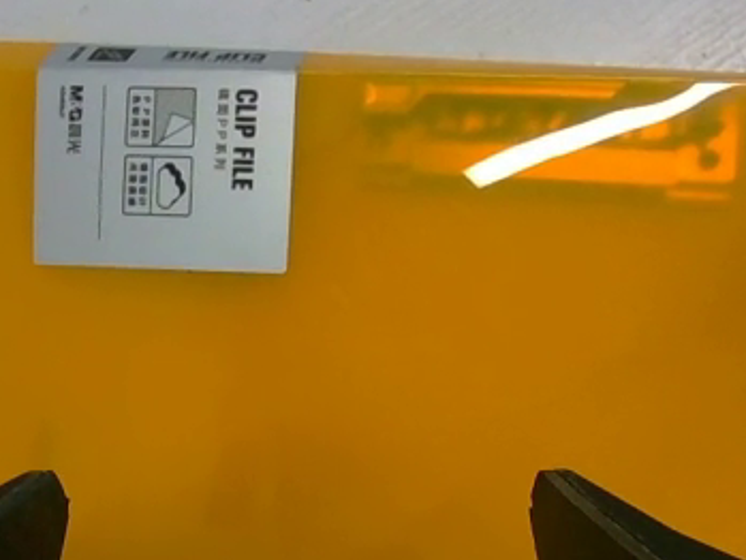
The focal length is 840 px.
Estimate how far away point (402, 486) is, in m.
0.23
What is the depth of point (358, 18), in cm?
22.8
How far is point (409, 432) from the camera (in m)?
0.22
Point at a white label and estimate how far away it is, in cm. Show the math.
Position in the image: (161, 144)
Endpoints: (36, 153), (290, 164)
Span in pixels = sqrt((290 - 36)^2 + (164 - 153)^2) = 254 px
True span: about 6.9 cm
Distance = focal length * true span / span in pixels = 840 * 6.9 / 254 = 22.8 cm
